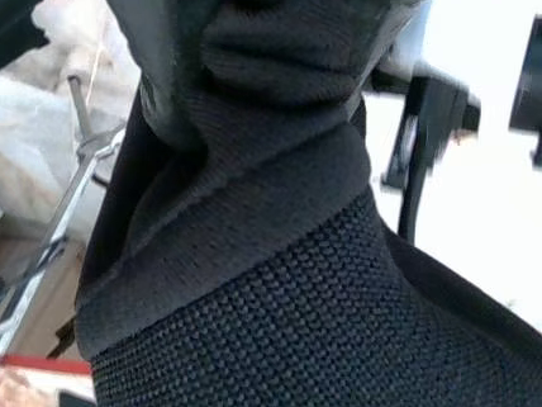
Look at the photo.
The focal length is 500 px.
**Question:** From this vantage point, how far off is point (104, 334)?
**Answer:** Measured from the camera, point (104, 334) is 7.1 cm away.

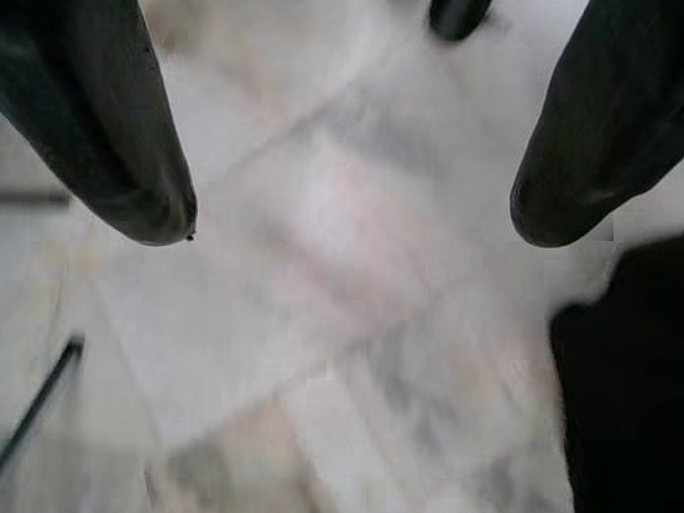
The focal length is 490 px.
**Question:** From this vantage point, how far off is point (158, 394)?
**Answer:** Measured from the camera, point (158, 394) is 79.9 cm away.

